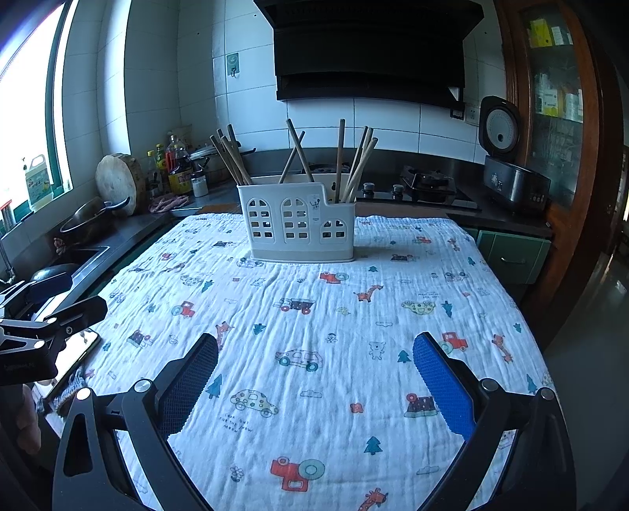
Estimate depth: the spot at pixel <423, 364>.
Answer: 9.0 cm
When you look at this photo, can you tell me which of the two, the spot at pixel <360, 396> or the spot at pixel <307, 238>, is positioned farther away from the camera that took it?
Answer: The spot at pixel <307, 238>
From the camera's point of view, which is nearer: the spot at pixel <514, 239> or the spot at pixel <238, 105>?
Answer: The spot at pixel <514, 239>
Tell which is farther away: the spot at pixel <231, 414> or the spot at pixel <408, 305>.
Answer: The spot at pixel <408, 305>
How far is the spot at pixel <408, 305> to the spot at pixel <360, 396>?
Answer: 15.6 cm
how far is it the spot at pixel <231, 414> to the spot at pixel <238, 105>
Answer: 134.2 cm
